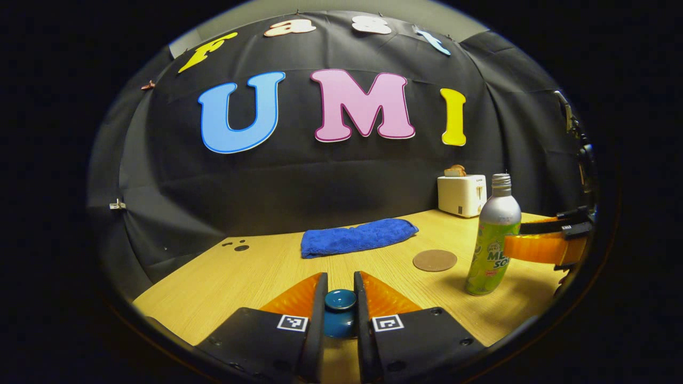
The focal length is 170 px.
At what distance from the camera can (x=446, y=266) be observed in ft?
0.839

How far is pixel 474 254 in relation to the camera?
16.6 centimetres

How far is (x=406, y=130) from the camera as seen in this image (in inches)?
21.73

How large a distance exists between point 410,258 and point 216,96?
819 mm

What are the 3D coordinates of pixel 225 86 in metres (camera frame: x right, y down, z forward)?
(-0.413, -0.455, 0.385)

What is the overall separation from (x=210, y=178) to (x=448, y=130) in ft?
3.180

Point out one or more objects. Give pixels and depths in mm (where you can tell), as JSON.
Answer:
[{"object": "wooden table", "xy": [256, 277], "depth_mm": 301}, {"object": "white toaster", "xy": [461, 194], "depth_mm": 514}, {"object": "teacup lid", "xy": [340, 301], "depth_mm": 98}, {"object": "folded blue towel", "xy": [357, 237], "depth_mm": 453}, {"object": "bottle", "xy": [492, 240]}, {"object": "round brown coaster", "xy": [435, 260], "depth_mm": 291}]

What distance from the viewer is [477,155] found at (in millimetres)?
631

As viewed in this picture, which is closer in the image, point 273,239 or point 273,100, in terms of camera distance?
point 273,100

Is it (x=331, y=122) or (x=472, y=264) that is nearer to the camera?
(x=472, y=264)

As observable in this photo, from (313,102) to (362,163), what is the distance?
0.960ft

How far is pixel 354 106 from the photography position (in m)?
0.503

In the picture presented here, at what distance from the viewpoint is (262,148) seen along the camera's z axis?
49.3 cm

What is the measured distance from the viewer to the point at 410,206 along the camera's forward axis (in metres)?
0.650

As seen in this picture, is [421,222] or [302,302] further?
[421,222]

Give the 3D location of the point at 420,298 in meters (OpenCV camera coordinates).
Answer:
(0.122, 0.173, 0.192)

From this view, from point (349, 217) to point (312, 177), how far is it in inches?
8.22

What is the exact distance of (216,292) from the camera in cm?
21.8
